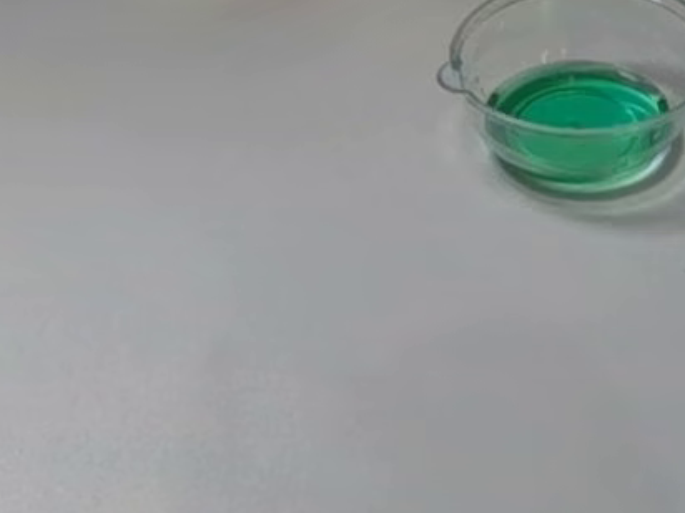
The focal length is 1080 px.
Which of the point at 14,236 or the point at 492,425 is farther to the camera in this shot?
the point at 14,236

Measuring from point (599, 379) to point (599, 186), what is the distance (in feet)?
0.272

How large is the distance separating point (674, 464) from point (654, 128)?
4.61 inches

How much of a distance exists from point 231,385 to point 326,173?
3.95 inches

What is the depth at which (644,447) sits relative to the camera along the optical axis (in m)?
0.319

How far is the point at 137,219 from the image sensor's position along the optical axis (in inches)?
15.92

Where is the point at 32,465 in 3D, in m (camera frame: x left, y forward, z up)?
(0.100, 0.334, -0.067)

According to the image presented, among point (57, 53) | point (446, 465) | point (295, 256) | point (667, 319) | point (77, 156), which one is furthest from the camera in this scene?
point (57, 53)

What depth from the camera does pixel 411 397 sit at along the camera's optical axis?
338mm

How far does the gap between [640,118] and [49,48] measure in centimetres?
26.0

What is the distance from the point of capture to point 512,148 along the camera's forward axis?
38.7cm

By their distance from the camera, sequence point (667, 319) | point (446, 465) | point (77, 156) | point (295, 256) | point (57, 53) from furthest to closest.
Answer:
point (57, 53), point (77, 156), point (295, 256), point (667, 319), point (446, 465)

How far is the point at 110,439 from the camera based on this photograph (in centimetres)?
33.9

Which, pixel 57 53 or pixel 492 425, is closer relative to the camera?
pixel 492 425

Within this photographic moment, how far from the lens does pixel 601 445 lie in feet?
1.052

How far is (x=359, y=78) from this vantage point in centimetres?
44.5

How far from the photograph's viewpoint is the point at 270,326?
363 mm

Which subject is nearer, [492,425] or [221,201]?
[492,425]

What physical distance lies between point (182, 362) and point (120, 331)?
2.8 centimetres

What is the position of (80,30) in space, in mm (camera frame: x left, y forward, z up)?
(123, 491, 106)

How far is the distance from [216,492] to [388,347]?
7.3 centimetres

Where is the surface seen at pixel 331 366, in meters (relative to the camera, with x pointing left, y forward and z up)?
(0.005, 0.350, -0.035)

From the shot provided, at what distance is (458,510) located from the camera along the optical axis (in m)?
0.310
